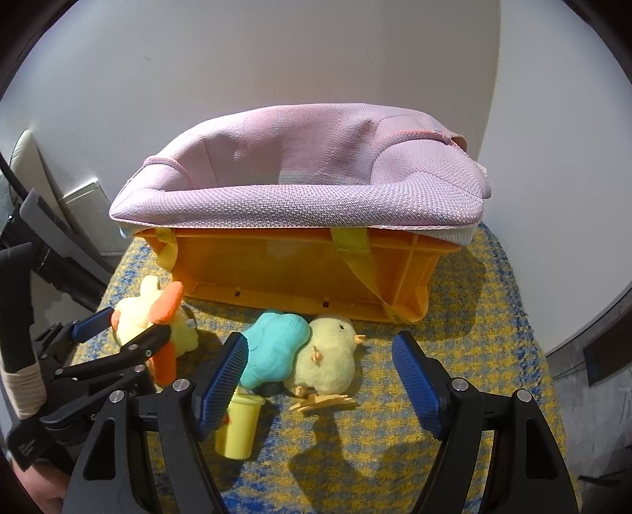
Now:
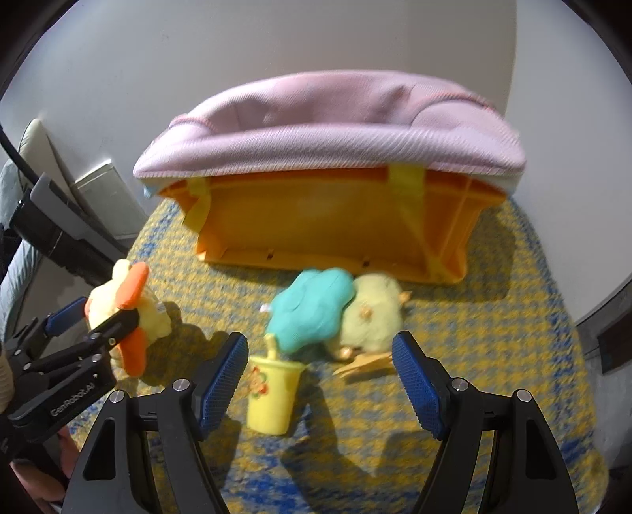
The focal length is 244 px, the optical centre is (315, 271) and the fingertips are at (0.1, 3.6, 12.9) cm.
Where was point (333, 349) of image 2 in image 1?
[289, 386]
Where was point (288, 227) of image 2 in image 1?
[251, 271]
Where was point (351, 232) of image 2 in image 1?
[308, 277]
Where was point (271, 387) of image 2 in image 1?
[233, 419]
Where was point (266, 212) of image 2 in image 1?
[229, 257]
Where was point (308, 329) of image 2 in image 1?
[262, 371]
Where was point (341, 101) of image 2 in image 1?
[310, 136]
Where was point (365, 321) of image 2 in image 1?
[316, 365]
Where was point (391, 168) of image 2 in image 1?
[333, 230]
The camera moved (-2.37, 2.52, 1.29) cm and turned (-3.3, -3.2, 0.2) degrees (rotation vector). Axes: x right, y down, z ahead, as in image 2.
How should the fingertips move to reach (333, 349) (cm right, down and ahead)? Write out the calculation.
Same point in image 1: (289, 386)
Lens distortion: too large to triangulate
Depth by eye: about 17.4 cm
Right of the camera = (x - centre x) * depth / focal length = (333 - 315) * 17.4 / 244 = 1.3 cm
Down from the camera = (y - centre y) * depth / focal length = (349 - 271) * 17.4 / 244 = 5.6 cm
From the fingertips = (right, down, depth) - fingertips = (1.3, 5.6, 17.4) - (0.1, 3.6, 12.9) = (1.2, 2.0, 4.5) cm
If I closed now, would that point be between the fingertips? no
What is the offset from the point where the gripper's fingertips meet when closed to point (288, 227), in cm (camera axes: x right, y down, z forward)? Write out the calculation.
Same point in image 1: (251, 271)
Lens distortion: small
With the camera's turn undone = (251, 271) rotated by (3.3, 3.2, -0.2) degrees = (265, 257)
Shift in y = 257 - 227 = 30 px
Pixels from centre = 257 - 271 = -14 px
Depth = (focal length * move down - pixels from centre * move ahead) / shift = (244 * 2.52 - (-14) * 1.29) / 30 = (614.88 - (-18.06)) / 30 = 632.94 / 30 = 21.1 cm
Right of the camera = (x - centre x) * depth / focal length = (288 - 315) * 21.1 / 244 = -2.3 cm
Down from the camera = (y - centre y) * depth / focal length = (227 - 271) * 21.1 / 244 = -3.8 cm
From the fingertips = (right, down, depth) - fingertips = (-2.3, -3.8, 21.1) - (0.1, 3.6, 12.9) = (-2.4, -7.4, 8.2) cm
If I closed now, would that point be between the fingertips? no
